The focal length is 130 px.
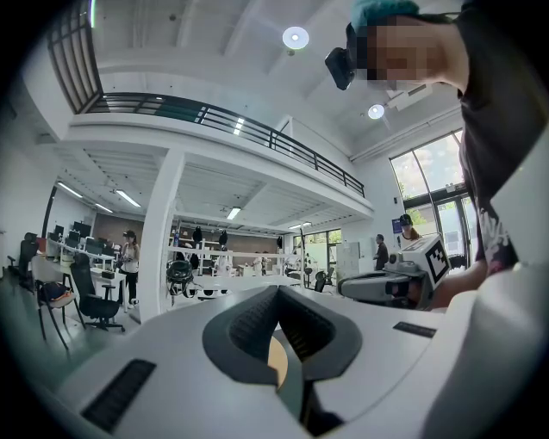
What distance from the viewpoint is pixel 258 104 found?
3499mm

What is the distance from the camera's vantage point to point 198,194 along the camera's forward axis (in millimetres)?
3099

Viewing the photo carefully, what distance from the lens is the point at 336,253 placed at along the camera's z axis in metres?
4.505

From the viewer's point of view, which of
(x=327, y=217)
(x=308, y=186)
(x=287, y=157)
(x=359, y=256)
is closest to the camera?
(x=287, y=157)

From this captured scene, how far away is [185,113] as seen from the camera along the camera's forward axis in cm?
166.2

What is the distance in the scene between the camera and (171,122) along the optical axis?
4.132ft

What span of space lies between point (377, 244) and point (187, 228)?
7720 millimetres

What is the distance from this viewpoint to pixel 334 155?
392.8 centimetres

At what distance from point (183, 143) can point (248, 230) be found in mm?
1727

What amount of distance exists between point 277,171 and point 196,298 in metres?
2.487

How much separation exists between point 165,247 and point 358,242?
16.056 ft

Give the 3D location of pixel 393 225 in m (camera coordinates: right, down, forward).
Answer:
(3.719, 0.193, 3.230)

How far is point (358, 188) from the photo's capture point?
159.95 inches

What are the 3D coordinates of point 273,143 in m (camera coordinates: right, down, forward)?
(-0.020, -1.519, 2.378)

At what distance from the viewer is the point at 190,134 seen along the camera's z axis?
1429 millimetres

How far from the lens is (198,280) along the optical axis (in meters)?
1.532

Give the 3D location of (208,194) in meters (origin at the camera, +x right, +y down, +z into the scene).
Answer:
(-1.699, -0.641, 3.156)

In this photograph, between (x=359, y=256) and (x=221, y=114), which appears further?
(x=359, y=256)

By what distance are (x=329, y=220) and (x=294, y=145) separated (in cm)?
355.0

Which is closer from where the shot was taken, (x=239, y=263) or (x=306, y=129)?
(x=306, y=129)

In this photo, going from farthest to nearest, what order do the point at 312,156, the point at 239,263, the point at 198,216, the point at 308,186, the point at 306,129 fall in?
the point at 239,263 > the point at 306,129 > the point at 312,156 > the point at 308,186 > the point at 198,216

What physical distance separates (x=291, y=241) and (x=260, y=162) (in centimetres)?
597.4
